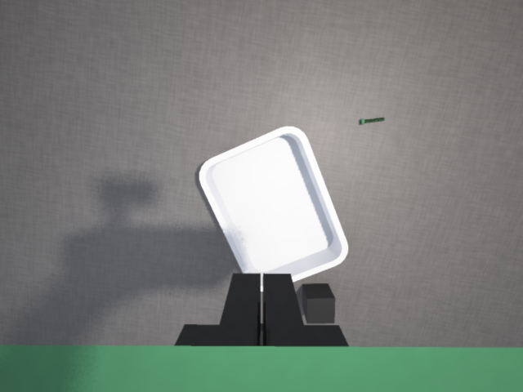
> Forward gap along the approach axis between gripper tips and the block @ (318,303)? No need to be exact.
Roughly 21 cm.
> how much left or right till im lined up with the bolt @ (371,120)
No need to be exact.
15 cm right.
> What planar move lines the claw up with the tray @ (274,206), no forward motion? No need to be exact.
2 cm right and 0 cm up.
